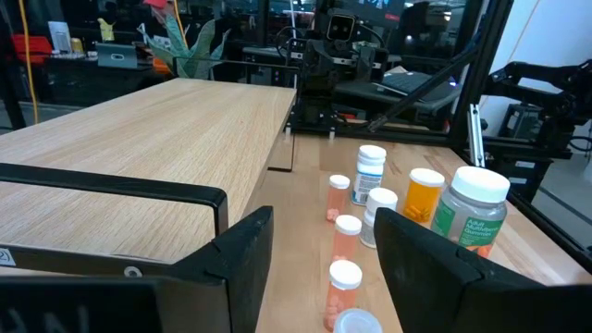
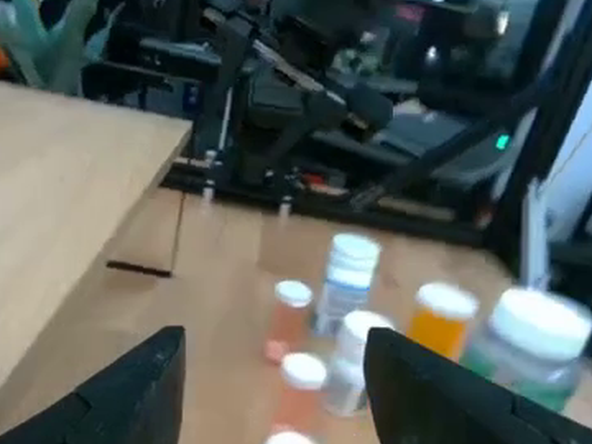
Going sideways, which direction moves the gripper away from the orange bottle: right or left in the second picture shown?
left

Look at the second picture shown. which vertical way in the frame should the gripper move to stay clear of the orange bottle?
up

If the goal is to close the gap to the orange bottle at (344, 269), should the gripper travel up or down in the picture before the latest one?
down

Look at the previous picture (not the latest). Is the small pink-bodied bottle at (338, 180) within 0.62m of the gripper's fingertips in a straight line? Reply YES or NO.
YES

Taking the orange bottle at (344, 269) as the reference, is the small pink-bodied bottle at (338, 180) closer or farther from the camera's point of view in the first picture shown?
farther

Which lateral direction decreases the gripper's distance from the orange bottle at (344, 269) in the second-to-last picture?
right

